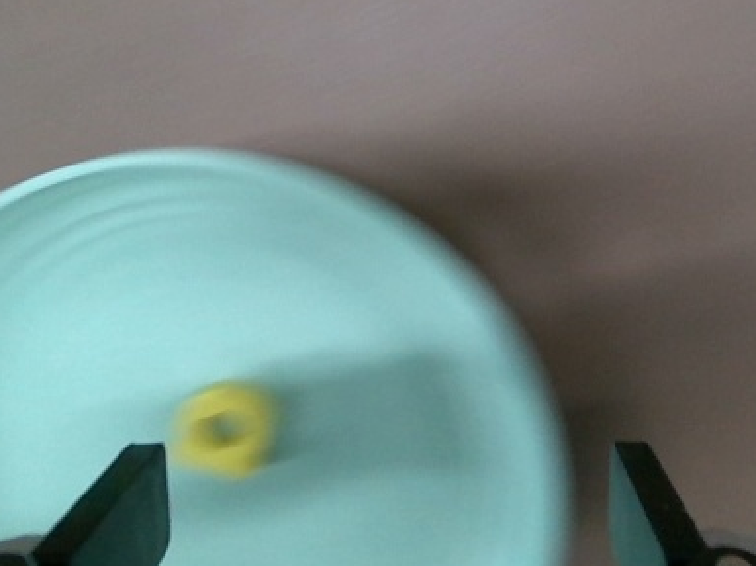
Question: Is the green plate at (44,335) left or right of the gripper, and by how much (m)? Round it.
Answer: 0.10 m to the left

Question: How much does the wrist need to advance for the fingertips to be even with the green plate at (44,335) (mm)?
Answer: 51 mm

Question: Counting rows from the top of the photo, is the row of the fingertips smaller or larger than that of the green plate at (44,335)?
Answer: larger

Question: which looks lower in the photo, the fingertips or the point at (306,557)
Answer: the point at (306,557)

